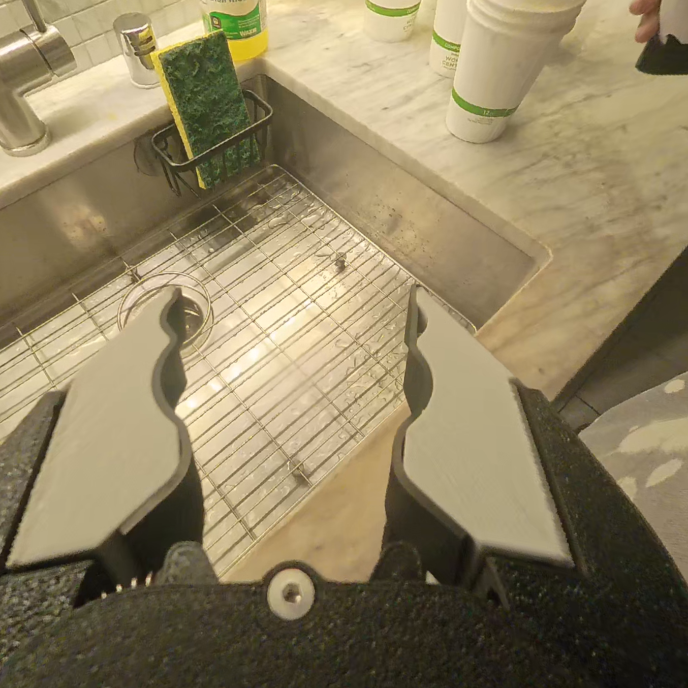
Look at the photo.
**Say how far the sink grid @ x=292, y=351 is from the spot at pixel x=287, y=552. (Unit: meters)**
About 0.282 m

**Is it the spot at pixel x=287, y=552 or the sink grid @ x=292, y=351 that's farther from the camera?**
The sink grid @ x=292, y=351

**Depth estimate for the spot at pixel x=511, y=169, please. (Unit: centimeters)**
About 43.5 cm

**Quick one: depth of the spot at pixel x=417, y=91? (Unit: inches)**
About 19.0 in

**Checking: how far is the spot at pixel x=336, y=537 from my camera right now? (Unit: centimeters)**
About 27.2 cm

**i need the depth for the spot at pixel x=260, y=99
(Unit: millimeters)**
About 501 mm

